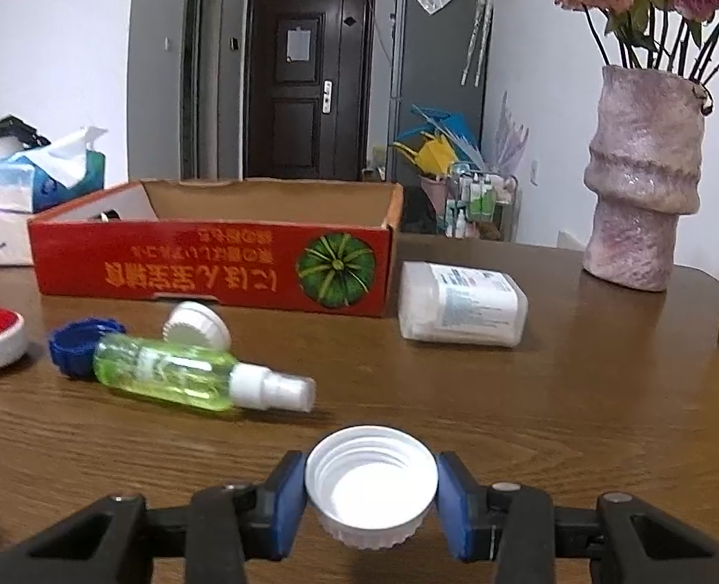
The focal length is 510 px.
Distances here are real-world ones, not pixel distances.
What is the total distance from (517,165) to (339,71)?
2.92 m

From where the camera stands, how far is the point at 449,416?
270 mm

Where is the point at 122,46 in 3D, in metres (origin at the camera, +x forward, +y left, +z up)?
(2.370, 1.288, 1.371)

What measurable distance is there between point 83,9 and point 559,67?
248.2cm

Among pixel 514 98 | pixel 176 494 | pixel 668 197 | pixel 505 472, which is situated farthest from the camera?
pixel 514 98

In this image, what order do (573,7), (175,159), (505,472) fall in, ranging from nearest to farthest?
(505,472) < (573,7) < (175,159)

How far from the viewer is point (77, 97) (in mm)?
2455

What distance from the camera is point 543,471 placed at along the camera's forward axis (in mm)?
227

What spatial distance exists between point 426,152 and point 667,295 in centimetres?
223.7

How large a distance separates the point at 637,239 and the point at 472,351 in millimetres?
283

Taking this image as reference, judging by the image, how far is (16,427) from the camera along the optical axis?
232 mm

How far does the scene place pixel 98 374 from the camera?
267 millimetres

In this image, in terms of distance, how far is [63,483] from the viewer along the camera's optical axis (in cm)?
19.8

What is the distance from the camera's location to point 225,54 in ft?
13.06

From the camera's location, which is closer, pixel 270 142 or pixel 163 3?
pixel 163 3

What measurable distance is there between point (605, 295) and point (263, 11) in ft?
15.44

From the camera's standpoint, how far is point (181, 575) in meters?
0.16

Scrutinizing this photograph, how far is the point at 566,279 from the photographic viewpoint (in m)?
0.52

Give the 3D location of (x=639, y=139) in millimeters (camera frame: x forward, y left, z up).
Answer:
(451, -282, 162)

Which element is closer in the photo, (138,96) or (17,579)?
(17,579)

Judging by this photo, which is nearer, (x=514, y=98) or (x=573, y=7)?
(x=573, y=7)

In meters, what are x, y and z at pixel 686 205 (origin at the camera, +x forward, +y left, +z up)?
(0.456, -0.340, 0.100)

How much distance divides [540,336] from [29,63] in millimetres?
3217
